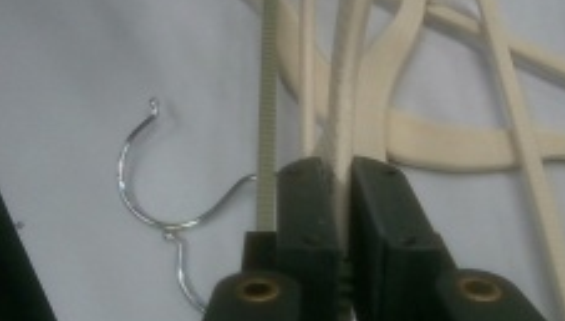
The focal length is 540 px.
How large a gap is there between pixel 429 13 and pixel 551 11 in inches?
1.99

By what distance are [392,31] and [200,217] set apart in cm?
10.8

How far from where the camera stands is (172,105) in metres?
0.224

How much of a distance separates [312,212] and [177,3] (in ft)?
0.622

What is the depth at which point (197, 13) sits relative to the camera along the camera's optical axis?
0.245 m

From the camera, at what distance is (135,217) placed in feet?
0.667

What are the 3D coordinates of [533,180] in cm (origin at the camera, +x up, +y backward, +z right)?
(-0.7, -19.0, 8.9)

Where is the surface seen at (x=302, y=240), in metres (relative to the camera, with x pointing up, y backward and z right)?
(-0.011, -0.076, 0.003)

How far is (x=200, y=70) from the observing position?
0.230 meters

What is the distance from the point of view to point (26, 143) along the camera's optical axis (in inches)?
8.81

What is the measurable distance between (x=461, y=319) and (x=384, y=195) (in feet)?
0.095

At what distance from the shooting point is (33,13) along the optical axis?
0.840 ft

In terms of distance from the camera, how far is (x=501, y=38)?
0.219 metres

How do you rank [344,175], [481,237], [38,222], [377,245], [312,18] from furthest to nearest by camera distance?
[312,18], [38,222], [481,237], [344,175], [377,245]

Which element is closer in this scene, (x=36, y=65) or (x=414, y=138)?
(x=414, y=138)

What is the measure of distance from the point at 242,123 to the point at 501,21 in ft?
0.380

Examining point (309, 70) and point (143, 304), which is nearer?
point (143, 304)

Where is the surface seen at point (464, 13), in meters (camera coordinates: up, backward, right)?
(0.062, -0.228, 0.077)

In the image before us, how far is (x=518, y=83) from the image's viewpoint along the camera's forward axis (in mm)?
211

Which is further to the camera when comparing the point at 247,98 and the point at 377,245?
the point at 247,98

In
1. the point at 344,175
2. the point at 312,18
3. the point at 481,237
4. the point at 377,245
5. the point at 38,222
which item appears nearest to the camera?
the point at 377,245

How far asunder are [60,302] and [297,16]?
14.8 cm

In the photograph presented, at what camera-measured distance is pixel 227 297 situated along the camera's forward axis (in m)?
0.066
